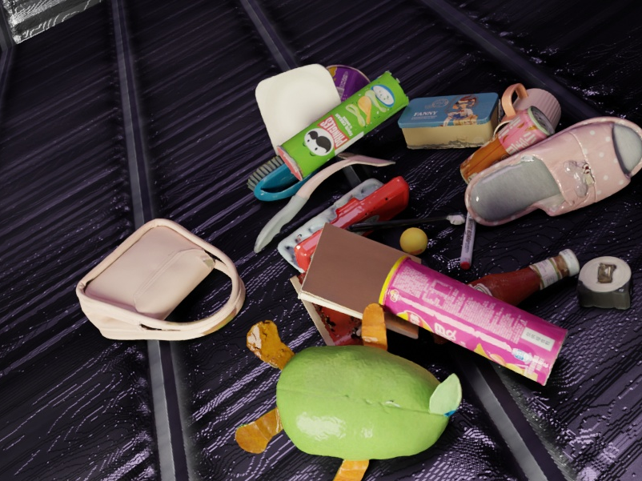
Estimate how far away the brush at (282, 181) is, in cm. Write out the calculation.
Opposite edges: (247, 184), (309, 174)
Real size across the line of sight ~ 11.1 cm
Size in the image = sqrt((309 - 247)**2 + (184 - 174)**2) = 63 px
Focal length ~ 730 px
Depth = focal length * real size / size in the image = 730 * 11.1 / 63 = 128.6 cm
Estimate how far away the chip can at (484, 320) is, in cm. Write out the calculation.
Opposite edges: (386, 277), (557, 358)
Real size across the line of sight ~ 21.8 cm
Size in the image = sqrt((557 - 386)**2 + (358 - 277)**2) = 189 px
Depth = focal length * real size / size in the image = 730 * 21.8 / 189 = 84.2 cm
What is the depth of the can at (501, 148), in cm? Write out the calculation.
Opposite edges: (460, 171), (549, 120)
Real size across the line of sight ~ 15.5 cm
Size in the image = sqrt((549 - 460)**2 + (171 - 120)**2) = 103 px
Depth = focal length * real size / size in the image = 730 * 15.5 / 103 = 109.9 cm
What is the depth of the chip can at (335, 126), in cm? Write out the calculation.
Opposite edges: (287, 165), (401, 86)
Real size across the line of sight ~ 23.8 cm
Size in the image = sqrt((401 - 287)**2 + (165 - 86)**2) = 139 px
Depth = focal length * real size / size in the image = 730 * 23.8 / 139 = 125.0 cm
